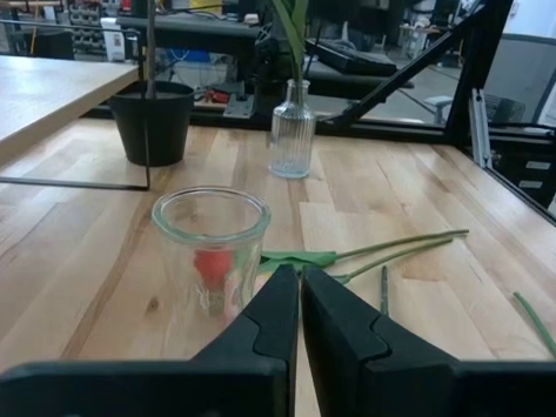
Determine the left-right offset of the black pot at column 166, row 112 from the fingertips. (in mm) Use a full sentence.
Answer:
For the fingers to line up with the black pot at column 166, row 112, the hand should shift 141 mm to the left.
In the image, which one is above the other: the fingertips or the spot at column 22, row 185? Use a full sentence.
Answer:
In the image, the spot at column 22, row 185 is above the fingertips.
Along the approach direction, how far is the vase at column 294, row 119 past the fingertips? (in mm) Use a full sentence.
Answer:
Along the gripper's pointing direction, the vase at column 294, row 119 lies ahead of the fingertips by 408 mm.
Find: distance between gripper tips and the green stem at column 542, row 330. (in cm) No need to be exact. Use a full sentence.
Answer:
From the end effector fingertips to the green stem at column 542, row 330 it is 30 cm.
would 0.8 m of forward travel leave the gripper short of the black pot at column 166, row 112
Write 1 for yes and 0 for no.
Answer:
0
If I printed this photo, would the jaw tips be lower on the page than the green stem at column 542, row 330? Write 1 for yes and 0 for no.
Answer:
0.
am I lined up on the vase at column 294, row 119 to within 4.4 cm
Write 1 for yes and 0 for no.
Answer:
1
